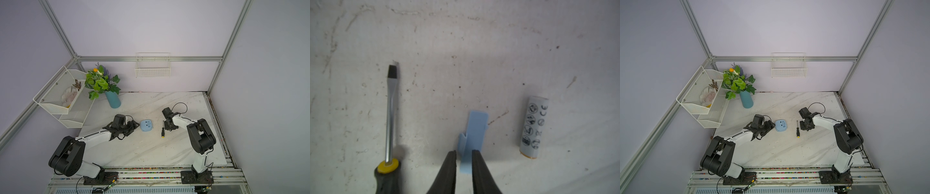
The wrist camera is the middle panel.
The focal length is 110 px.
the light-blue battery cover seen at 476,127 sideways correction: Right: 11 millimetres.
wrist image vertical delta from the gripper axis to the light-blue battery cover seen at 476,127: Up: 20 millimetres.
